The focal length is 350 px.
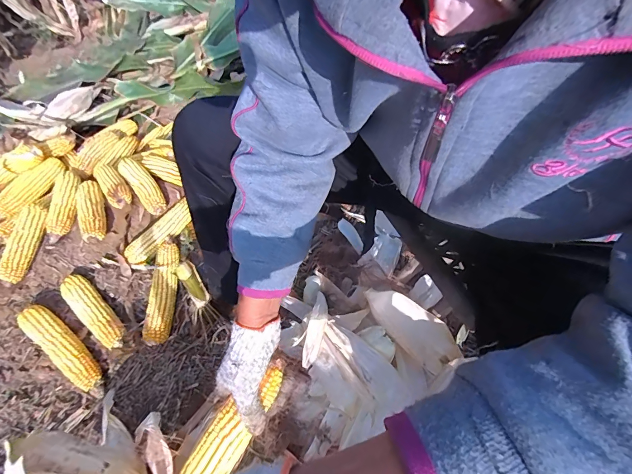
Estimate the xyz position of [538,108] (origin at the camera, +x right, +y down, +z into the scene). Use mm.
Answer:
(114, -66, 180)

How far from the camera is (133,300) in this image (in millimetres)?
757

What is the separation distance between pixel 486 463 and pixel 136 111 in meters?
1.422

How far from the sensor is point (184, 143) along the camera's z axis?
1.454 ft

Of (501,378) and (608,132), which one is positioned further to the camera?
(501,378)

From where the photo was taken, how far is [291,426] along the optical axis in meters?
0.604

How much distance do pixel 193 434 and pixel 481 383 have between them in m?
0.547

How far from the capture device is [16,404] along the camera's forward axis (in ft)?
2.205

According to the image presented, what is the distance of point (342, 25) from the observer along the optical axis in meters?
0.151

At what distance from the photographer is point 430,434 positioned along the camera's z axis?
0.517 ft

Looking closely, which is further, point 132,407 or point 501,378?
point 132,407

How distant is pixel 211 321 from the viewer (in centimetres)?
73.5

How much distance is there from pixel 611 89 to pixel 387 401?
0.533 m

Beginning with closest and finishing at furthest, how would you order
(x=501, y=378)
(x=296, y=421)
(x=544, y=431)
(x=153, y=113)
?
(x=544, y=431), (x=501, y=378), (x=296, y=421), (x=153, y=113)

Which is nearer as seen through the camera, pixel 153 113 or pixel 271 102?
pixel 271 102

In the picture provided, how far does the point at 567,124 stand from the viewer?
0.534 feet

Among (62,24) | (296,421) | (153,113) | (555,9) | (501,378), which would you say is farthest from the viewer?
(62,24)

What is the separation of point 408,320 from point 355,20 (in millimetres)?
605

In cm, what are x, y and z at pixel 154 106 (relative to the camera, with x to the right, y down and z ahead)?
(-59.0, -47.6, 127.2)

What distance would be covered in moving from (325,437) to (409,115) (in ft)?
1.768

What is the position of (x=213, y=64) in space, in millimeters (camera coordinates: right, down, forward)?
(-376, -627, 1271)

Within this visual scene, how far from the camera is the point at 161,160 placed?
915mm

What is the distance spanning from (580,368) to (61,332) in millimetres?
831
